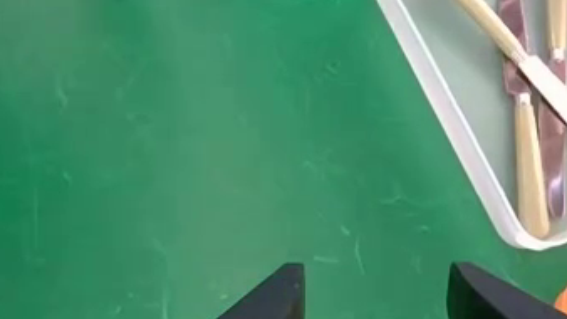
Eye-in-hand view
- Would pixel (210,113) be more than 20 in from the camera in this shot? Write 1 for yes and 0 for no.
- 0
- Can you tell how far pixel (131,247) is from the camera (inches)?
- Roughly 15.5 in.
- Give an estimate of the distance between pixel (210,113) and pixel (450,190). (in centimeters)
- Around 18.6 cm, point to point.
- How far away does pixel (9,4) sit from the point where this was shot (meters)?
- Estimated at 0.481 m.
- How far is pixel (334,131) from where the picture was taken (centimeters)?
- Pixel (334,131) sits about 40.1 cm away.
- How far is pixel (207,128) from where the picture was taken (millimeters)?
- 417 mm, roughly.
